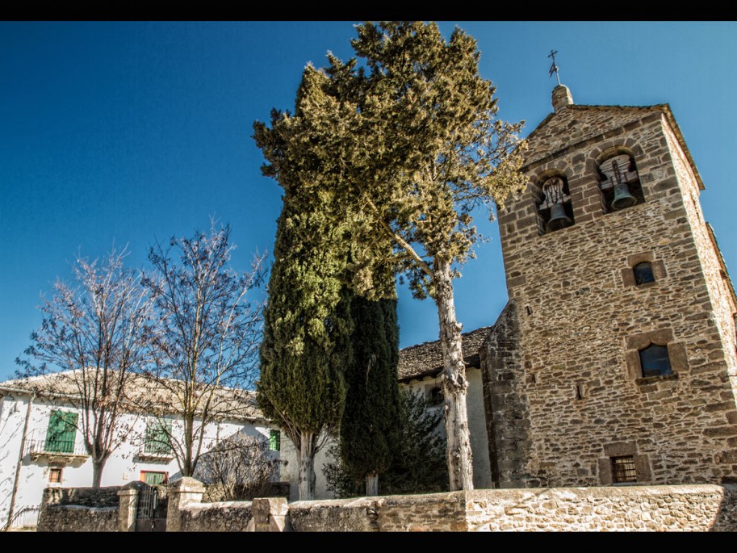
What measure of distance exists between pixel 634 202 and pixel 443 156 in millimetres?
4861

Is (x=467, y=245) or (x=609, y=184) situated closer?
(x=467, y=245)

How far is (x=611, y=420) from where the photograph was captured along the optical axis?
1211cm

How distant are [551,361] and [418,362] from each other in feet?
18.6

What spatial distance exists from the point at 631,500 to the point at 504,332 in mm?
5556

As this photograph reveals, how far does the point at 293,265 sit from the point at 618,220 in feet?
24.6

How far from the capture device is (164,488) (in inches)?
515

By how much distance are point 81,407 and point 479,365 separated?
1207 cm

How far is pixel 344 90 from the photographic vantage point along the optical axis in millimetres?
12678

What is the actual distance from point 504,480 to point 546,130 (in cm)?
877

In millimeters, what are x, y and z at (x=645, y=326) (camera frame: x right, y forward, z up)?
(5817, 12342, -1052)

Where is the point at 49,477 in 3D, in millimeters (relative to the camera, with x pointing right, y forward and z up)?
(-10866, 19505, -6849)

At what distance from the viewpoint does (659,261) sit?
1259 cm

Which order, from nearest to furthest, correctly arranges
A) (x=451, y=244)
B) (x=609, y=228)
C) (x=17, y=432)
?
(x=451, y=244), (x=609, y=228), (x=17, y=432)

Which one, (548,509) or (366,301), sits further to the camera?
(366,301)

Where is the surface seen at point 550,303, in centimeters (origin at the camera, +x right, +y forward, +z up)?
(424, 1367, -62)

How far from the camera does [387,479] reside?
14492 millimetres

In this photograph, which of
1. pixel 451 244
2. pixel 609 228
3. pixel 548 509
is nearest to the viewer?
pixel 548 509

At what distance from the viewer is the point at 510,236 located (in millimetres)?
14757

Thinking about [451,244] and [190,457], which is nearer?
[451,244]

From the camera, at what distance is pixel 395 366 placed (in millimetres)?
15201

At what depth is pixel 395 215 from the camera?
1186 cm

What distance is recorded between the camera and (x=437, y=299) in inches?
443
